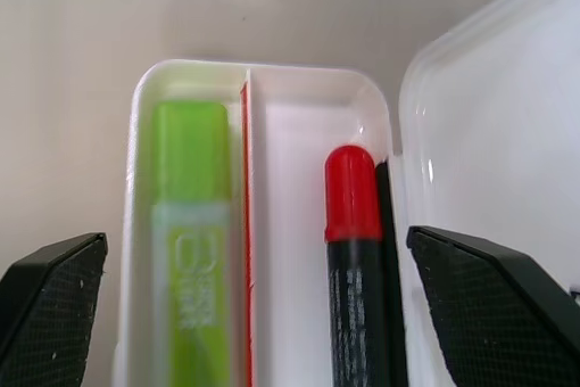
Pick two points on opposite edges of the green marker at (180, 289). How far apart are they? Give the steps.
Actual span ≈ 2.3 cm
Edges: (152, 290), (231, 289)
Apparent span = √((231 - 152)² + (290 - 289)²) = 79 px
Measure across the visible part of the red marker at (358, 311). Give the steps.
Actual span ≈ 1.4 cm
Edges: (331, 313), (384, 311)
Apparent span = √((384 - 331)² + (313 - 311)²) = 53 px
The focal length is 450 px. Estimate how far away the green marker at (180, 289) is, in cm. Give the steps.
Depth = focal length · actual span / apparent span = 450 · 2.3 / 79 = 13.1 cm
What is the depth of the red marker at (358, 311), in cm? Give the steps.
Depth = focal length · actual span / apparent span = 450 · 1.4 / 53 = 11.9 cm
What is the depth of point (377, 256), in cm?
12.9
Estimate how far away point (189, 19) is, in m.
0.160
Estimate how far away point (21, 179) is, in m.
0.140
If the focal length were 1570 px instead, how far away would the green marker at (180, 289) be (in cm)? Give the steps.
Depth = focal length · actual span / apparent span = 1570 · 2.3 / 79 = 45.7 cm
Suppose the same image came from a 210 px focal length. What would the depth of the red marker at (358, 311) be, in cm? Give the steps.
Depth = focal length · actual span / apparent span = 210 · 1.4 / 53 = 5.5 cm
